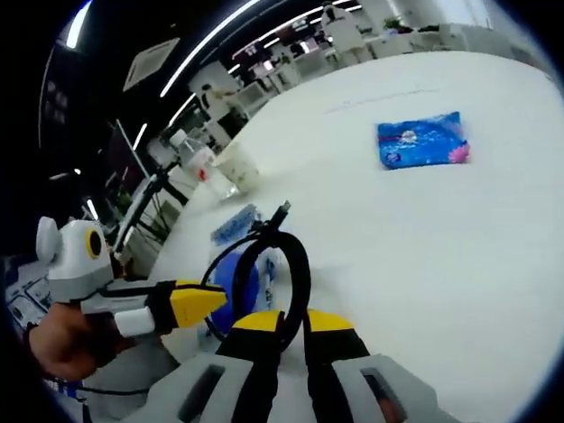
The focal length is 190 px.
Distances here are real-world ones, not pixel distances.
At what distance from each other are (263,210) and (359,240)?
161 mm

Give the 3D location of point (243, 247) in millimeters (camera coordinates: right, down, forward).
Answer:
(-53, 49, 254)

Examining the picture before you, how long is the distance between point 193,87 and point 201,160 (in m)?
5.095

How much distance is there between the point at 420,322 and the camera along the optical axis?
96 millimetres

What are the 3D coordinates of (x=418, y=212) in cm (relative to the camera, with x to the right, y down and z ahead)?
(13.1, -0.1, 15.2)

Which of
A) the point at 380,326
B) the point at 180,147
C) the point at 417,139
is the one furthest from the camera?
the point at 180,147

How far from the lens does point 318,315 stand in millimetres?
91

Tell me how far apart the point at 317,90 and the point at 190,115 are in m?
4.786

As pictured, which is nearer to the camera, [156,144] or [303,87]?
[303,87]

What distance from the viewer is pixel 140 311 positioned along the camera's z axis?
96mm

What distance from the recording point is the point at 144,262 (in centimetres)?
119.3

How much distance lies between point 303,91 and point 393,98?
0.518 m

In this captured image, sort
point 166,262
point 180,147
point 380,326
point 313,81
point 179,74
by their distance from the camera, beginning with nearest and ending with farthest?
point 380,326 → point 180,147 → point 166,262 → point 313,81 → point 179,74

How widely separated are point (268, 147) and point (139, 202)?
16.09 inches

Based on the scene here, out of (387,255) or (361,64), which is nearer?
(387,255)

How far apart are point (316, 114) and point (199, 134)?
388.3cm

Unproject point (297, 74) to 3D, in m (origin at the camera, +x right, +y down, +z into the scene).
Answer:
(0.187, -1.848, 2.097)

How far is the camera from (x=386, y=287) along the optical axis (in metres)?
0.131

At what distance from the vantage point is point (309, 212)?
0.777 feet

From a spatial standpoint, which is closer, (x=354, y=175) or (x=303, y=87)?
(x=354, y=175)

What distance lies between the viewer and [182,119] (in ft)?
13.652

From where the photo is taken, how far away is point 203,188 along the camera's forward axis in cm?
56.8

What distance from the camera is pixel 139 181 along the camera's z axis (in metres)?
0.518
